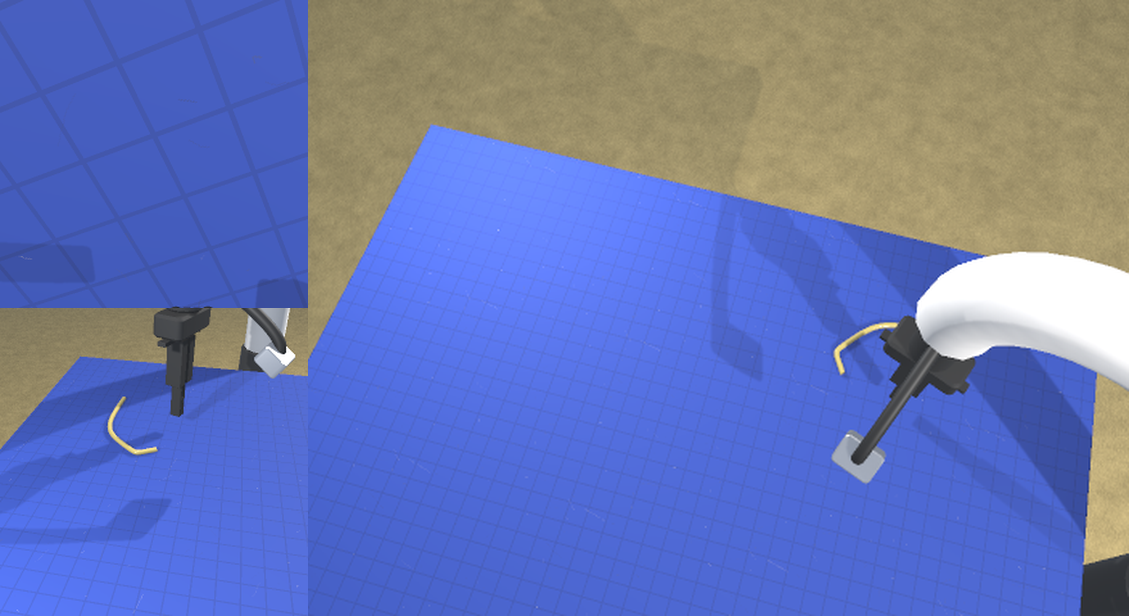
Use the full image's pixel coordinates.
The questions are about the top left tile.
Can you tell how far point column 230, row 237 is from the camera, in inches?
6.5 in
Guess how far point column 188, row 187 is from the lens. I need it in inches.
6.1 in
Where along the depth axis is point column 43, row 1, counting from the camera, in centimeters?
13.0 cm
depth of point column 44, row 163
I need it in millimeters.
154 mm
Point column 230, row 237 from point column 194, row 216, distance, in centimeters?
1.6 cm
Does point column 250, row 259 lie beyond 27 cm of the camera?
no
